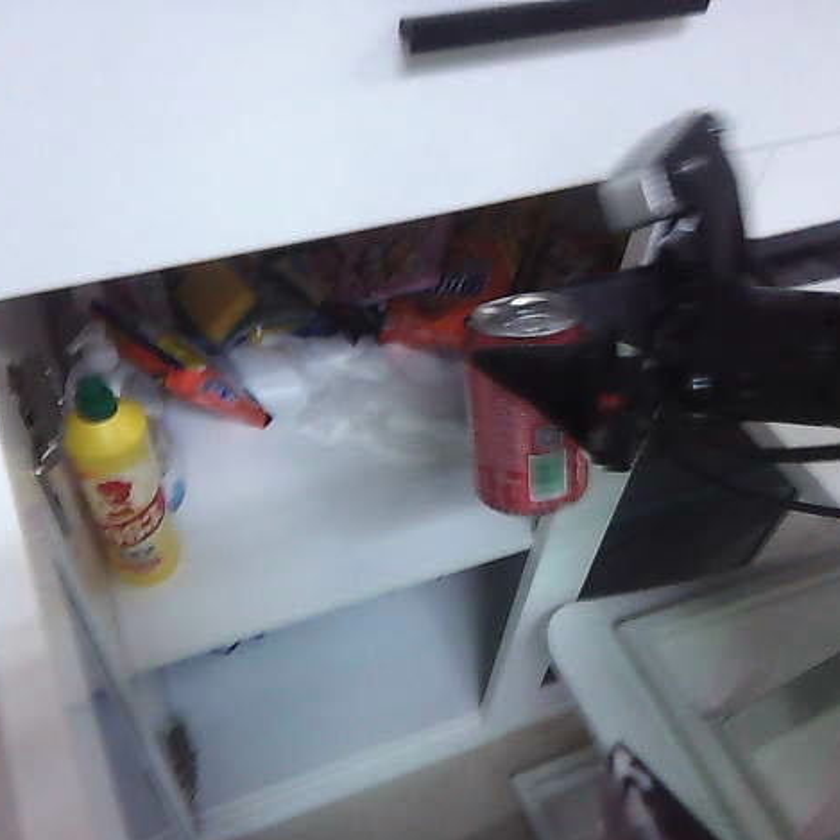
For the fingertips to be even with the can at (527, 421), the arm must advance 11.4 inches.
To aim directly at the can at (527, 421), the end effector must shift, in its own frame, down.
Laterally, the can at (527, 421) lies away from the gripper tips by 3.4 inches right.
